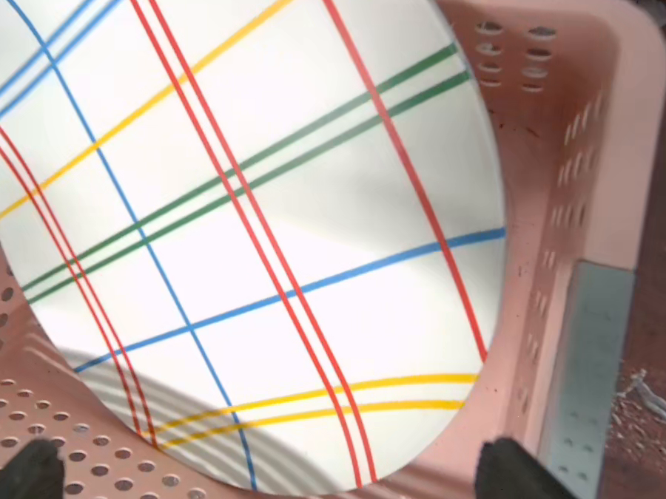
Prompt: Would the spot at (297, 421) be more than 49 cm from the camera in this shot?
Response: no

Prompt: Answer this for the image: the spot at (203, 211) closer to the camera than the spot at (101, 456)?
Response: yes

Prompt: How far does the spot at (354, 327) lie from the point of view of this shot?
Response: 19.1 cm

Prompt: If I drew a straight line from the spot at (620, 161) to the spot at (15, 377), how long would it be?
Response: 31.9 cm

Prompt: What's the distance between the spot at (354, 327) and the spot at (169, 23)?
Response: 12.6 cm

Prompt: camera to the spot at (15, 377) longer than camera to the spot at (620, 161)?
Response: yes

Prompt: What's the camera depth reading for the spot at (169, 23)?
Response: 17.3 cm

